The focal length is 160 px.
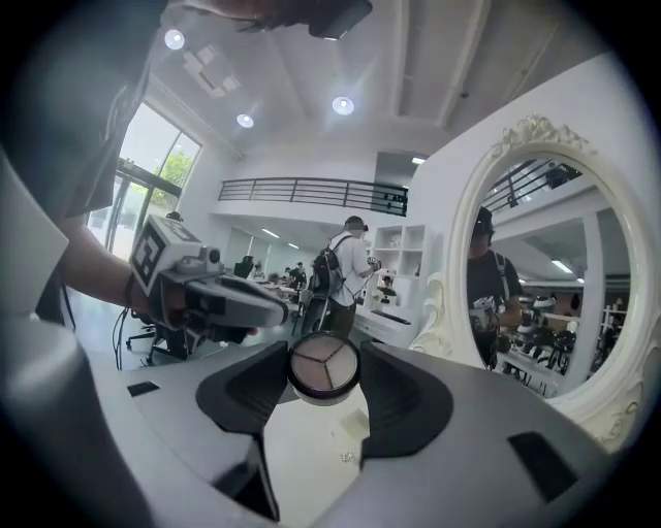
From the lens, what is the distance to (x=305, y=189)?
13.073 feet

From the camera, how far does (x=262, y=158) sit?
164.94 inches

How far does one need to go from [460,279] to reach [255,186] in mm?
5252

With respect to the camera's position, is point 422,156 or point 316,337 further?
point 422,156

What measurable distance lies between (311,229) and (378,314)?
3.153 metres

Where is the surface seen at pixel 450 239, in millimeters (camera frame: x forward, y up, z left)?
(319, 60, -295)

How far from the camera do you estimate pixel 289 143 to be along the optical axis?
13.258 feet

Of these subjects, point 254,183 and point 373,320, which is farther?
point 254,183

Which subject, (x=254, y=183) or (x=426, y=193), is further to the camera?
(x=254, y=183)

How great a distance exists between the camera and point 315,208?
3.853 meters

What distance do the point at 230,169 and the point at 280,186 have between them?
2.272 m

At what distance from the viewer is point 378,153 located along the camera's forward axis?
3.744 m

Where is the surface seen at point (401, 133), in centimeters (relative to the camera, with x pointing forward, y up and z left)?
(338.9, 370.0, -203.6)

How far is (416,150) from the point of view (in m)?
3.411

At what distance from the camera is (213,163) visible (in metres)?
3.770

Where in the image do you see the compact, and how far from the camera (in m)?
(323, 365), 0.089 m

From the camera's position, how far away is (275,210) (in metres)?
4.023

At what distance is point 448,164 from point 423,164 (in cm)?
105.9
